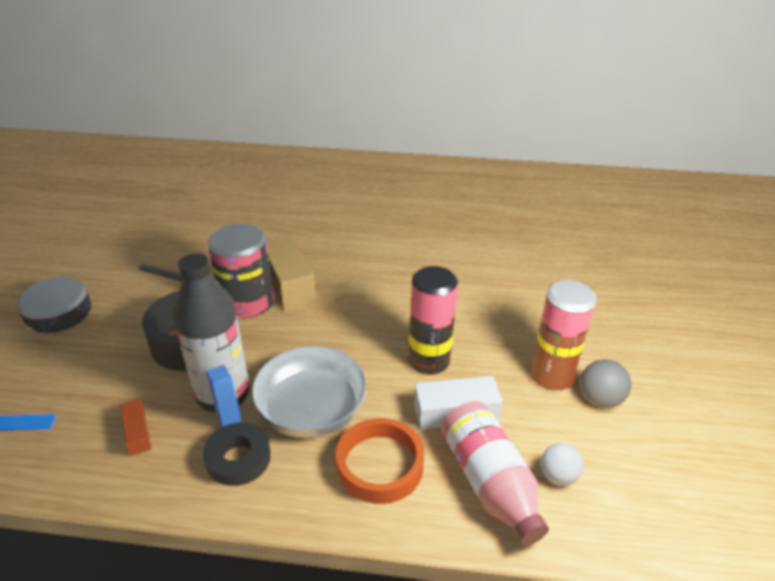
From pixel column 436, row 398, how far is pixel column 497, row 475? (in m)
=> 0.125
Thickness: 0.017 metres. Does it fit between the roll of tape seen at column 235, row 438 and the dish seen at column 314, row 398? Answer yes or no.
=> no
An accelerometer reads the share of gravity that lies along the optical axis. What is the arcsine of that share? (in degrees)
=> 39
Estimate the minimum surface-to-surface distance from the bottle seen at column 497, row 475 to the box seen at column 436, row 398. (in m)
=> 0.008
